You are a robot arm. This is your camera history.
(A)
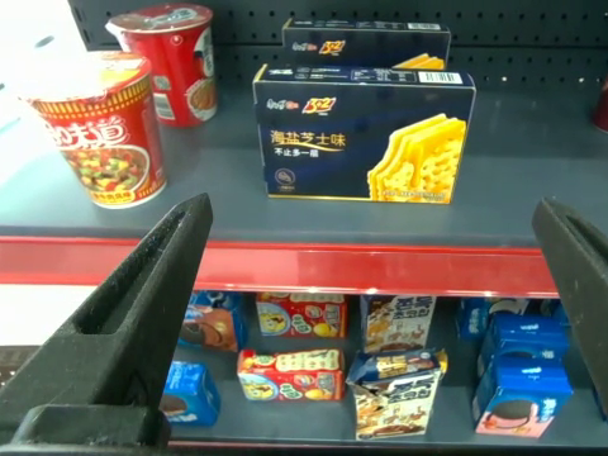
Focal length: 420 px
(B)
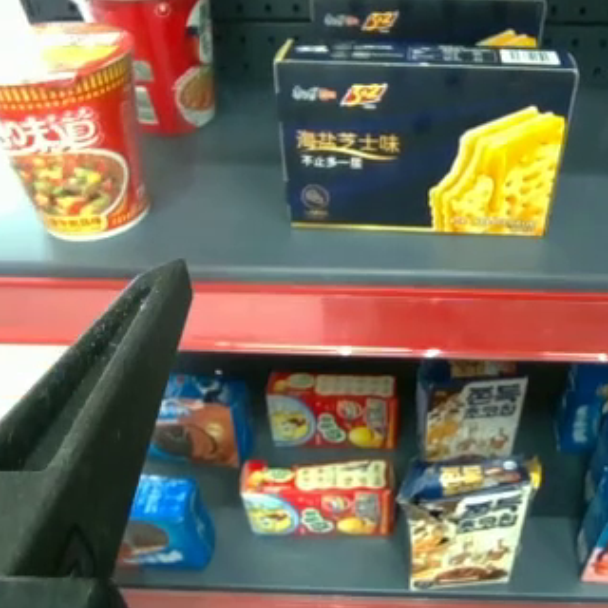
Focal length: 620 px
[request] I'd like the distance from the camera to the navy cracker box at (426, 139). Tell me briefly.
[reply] Maybe 334 mm.
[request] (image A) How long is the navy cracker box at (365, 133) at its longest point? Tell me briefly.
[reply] Roughly 152 mm.
